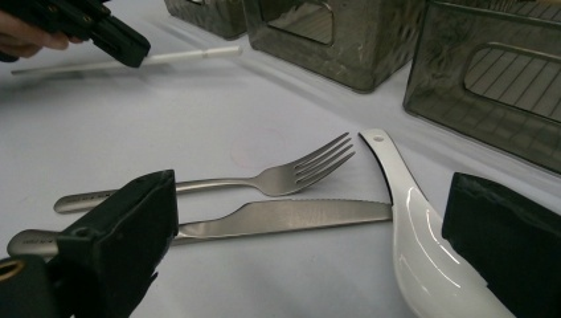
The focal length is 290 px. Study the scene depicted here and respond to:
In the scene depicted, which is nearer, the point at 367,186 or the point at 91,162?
the point at 367,186

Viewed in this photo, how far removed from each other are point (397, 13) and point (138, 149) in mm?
212

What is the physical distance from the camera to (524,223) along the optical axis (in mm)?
65

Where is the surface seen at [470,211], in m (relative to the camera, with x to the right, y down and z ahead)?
(0.053, 0.014, 0.079)

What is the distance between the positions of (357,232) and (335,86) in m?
0.131

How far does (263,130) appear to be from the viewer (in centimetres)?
21.2

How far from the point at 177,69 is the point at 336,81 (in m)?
0.161

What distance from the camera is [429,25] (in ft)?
0.540

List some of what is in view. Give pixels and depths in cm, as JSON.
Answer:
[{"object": "fork", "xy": [265, 180], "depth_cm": 17.9}, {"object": "knife", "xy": [298, 217], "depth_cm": 15.7}, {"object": "white spoon", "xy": [417, 219], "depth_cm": 13.8}]

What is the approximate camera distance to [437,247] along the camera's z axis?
12.8 centimetres

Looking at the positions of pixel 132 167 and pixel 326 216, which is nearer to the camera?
pixel 326 216

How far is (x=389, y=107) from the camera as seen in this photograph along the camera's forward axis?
0.694ft

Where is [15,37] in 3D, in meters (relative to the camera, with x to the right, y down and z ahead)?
(-0.216, -0.100, 0.234)

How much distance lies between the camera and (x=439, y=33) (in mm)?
162

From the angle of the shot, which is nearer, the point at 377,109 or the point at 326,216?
the point at 326,216

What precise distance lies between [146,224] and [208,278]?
8.6 centimetres

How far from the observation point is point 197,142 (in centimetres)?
21.2

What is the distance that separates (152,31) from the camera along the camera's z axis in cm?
36.7
